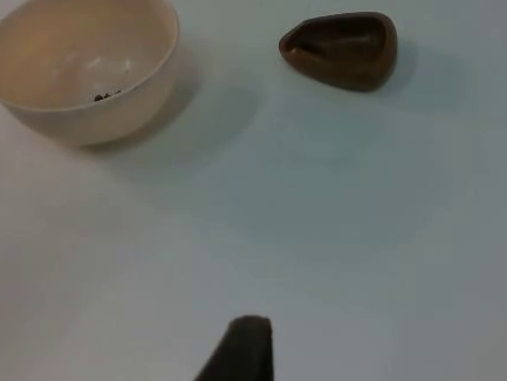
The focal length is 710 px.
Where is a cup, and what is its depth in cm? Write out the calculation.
Position in the image: (341, 49)
Opposite edges: (279, 52), (397, 52)
Span in pixels = 397 - 279 = 118 px
True span ≈ 9.5 cm
Distance from the camera = focal length * true span / span in pixels = 710 * 9.5 / 118 = 57.2 cm
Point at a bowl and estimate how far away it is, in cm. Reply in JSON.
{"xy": [82, 61], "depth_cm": 58.9}
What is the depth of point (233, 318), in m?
0.441
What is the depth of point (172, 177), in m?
0.520
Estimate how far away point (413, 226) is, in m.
0.473
